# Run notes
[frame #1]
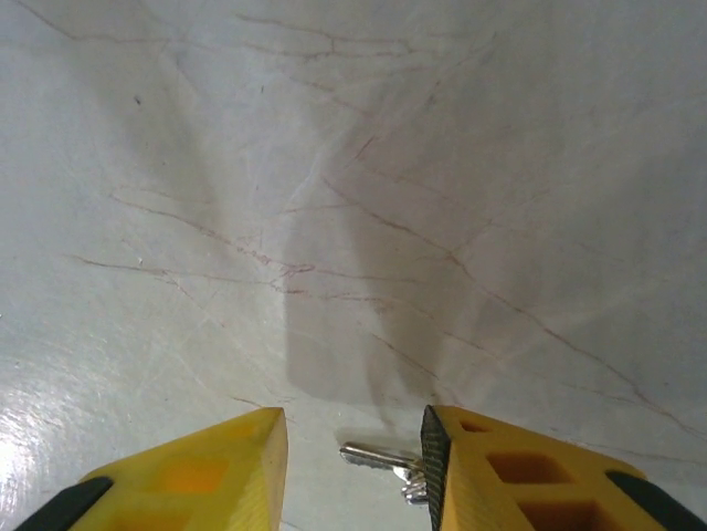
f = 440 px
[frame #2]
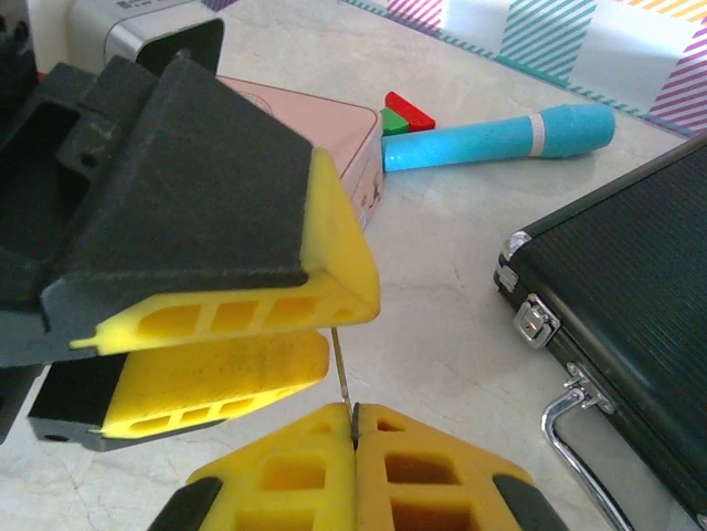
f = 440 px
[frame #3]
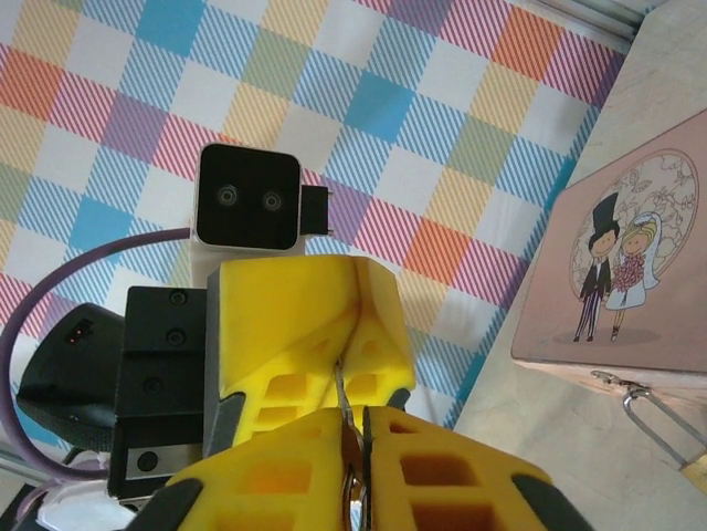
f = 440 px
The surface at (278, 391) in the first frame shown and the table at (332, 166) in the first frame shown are 5.6 cm apart.
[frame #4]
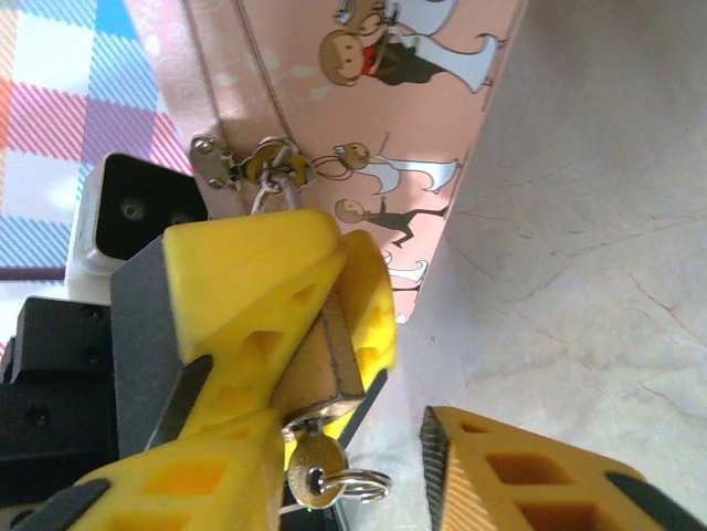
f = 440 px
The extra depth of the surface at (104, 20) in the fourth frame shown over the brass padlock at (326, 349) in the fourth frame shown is 48.4 cm.
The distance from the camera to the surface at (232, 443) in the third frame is 10.4 cm.
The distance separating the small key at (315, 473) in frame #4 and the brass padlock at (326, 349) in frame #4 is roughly 2.6 cm.
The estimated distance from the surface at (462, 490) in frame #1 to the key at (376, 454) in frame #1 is 4.3 cm.
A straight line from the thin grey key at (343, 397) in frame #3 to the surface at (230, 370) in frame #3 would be 2.5 cm long.
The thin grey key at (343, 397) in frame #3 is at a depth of 9.0 cm.
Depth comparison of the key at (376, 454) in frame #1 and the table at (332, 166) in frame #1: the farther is the key.
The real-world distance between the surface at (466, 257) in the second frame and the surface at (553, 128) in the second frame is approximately 13.8 cm.
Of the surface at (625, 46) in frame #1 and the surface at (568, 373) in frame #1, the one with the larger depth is the surface at (568, 373) in frame #1.
